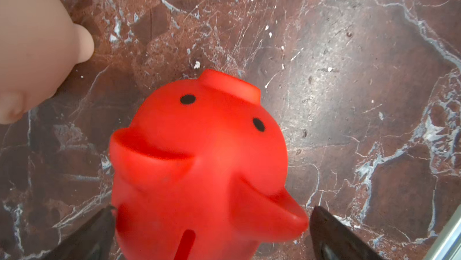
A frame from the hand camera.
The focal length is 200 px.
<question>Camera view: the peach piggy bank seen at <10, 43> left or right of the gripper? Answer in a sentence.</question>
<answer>The peach piggy bank seen at <10, 43> lies to the gripper's left.</answer>
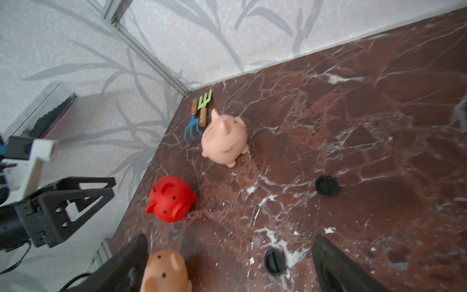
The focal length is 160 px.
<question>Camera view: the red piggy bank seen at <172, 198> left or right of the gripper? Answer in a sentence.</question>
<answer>The red piggy bank seen at <172, 198> lies to the gripper's left.</answer>
